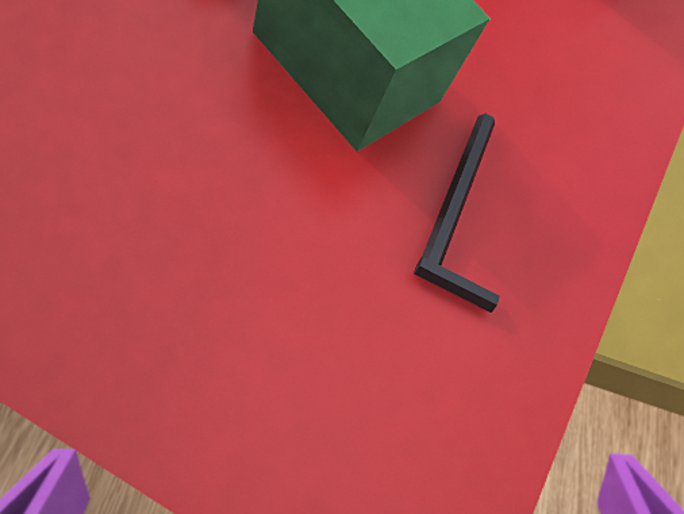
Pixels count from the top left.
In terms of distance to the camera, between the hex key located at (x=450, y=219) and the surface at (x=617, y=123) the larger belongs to the surface at (x=617, y=123).
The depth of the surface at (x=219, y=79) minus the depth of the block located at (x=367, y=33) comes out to 1.6 inches.
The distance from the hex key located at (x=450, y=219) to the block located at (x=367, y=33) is 3.1 inches.
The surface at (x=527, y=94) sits 12.4 inches from the camera.
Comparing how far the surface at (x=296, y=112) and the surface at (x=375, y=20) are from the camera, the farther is the surface at (x=296, y=112).
